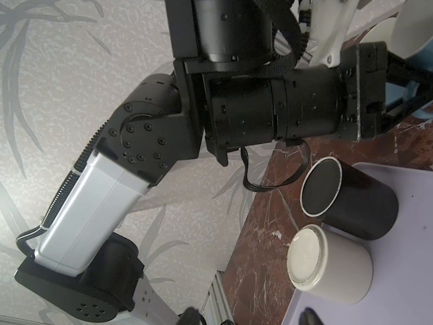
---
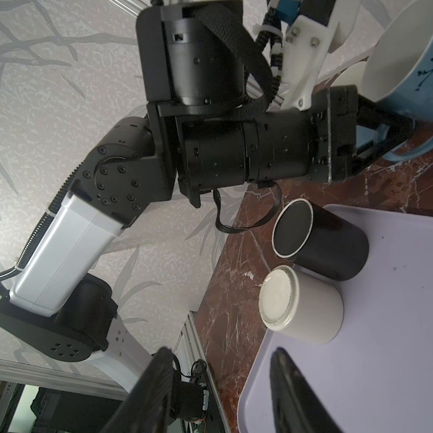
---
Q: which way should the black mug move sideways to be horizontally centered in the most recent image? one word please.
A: left
